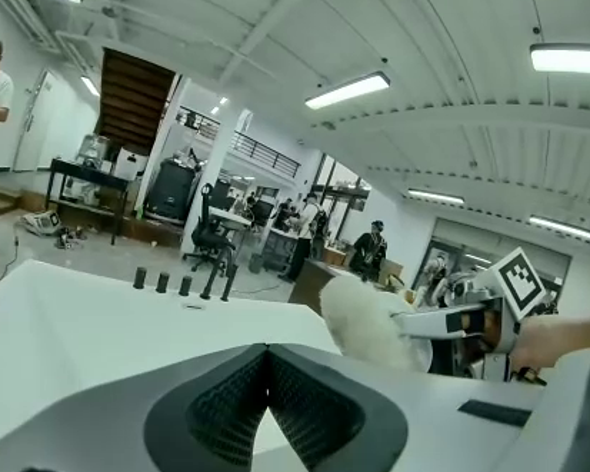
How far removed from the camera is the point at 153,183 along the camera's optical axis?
2.94 metres

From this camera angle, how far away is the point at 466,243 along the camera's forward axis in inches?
188.57

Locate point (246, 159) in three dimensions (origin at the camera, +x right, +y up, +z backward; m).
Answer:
(-1.187, 1.935, -5.164)

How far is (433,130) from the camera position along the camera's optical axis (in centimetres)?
257.9

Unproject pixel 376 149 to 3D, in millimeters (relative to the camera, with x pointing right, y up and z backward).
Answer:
(1544, 1607, -3857)

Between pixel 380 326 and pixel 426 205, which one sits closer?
pixel 380 326

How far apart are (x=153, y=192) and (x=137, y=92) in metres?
1.97

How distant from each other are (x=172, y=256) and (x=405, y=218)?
545.4 cm

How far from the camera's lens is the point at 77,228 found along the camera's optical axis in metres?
1.83

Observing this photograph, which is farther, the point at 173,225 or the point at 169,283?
the point at 173,225

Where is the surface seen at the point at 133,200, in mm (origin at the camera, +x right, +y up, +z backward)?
(-2382, 543, -2668)

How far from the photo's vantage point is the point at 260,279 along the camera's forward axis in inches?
129.21

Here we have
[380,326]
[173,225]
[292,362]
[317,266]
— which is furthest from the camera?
[173,225]

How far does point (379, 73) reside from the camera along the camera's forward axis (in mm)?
1657

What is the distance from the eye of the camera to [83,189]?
2.28m

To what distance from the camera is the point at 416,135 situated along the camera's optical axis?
9.450ft

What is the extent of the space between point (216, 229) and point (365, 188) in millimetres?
4264

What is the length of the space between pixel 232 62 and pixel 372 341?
320.3cm

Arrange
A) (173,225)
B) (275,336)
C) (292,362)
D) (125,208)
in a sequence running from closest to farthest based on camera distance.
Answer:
(292,362)
(275,336)
(125,208)
(173,225)

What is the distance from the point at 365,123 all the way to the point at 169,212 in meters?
3.31

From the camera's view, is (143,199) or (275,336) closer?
(275,336)

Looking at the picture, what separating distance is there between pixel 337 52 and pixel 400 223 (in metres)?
4.60

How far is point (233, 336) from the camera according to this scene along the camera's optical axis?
0.82 meters
